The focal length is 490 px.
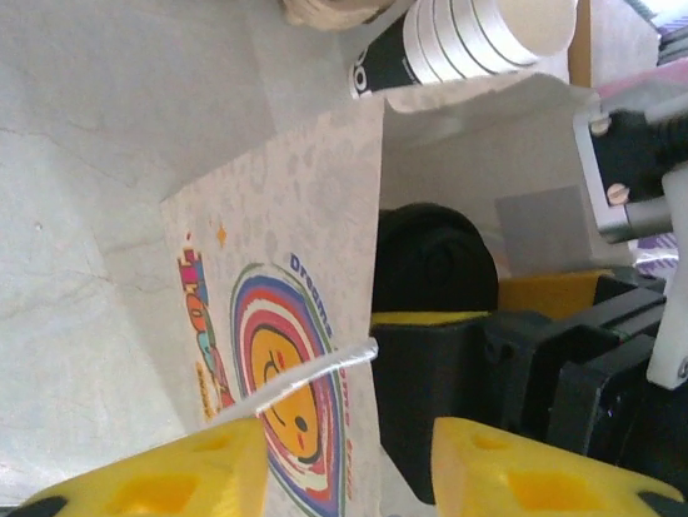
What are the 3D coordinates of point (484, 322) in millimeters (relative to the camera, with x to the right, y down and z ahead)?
(38, 17, 133)

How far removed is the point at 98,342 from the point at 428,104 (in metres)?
0.287

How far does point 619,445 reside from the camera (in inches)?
4.92

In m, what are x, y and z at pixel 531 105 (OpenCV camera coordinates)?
(0.073, -0.060, 0.192)

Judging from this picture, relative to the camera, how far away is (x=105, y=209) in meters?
0.340

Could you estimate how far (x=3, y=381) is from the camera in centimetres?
30.6

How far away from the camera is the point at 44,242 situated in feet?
1.050

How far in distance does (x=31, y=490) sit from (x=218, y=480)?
32.8 cm

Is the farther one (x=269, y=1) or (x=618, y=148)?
(x=269, y=1)

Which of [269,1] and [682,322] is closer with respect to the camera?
[682,322]

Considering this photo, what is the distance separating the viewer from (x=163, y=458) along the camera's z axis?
7.3 centimetres

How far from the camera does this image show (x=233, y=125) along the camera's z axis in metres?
0.391

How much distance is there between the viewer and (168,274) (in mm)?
361

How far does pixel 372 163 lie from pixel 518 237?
4.78 inches

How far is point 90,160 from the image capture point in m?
0.336

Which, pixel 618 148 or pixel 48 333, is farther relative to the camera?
pixel 48 333

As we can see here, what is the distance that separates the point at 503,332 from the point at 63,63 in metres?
0.341

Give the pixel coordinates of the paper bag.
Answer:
(272, 244)
